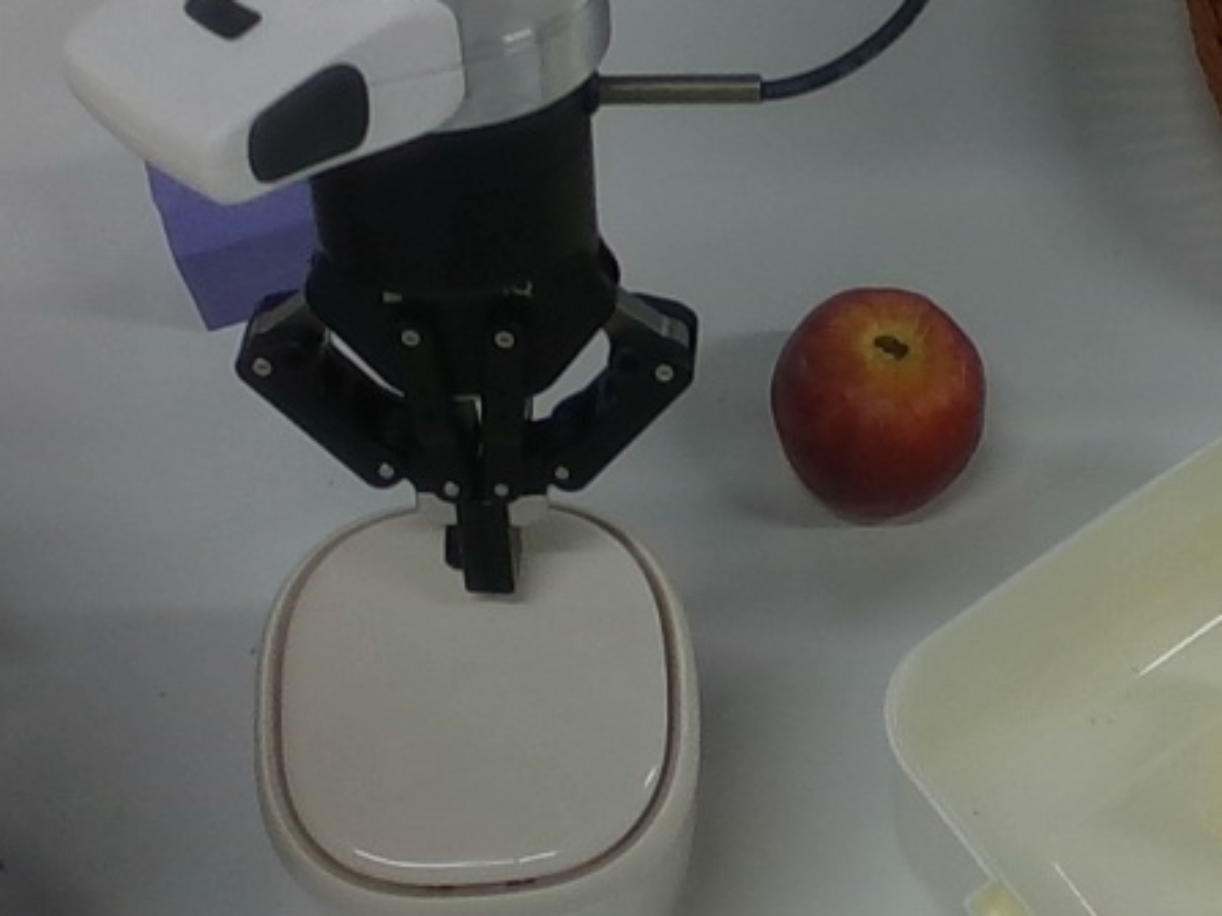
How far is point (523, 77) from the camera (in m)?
0.579
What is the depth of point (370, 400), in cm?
69.9
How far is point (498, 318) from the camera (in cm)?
65.2
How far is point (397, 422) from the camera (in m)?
0.697
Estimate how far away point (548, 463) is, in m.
0.688
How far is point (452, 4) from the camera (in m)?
0.558
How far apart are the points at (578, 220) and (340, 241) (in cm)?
6.1
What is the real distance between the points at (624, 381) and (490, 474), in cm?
5.2
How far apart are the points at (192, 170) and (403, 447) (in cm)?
16.1
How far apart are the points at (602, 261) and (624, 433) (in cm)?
5.0
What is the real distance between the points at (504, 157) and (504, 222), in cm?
1.9
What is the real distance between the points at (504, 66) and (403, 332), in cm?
10.2
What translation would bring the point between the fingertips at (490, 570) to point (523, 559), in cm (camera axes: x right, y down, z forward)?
1.1, -0.4, -1.2
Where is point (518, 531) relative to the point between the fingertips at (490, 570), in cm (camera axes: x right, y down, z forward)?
1.0, -1.2, -2.0
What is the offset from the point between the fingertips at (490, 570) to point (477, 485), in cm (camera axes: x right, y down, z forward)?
-0.1, -2.6, -2.6
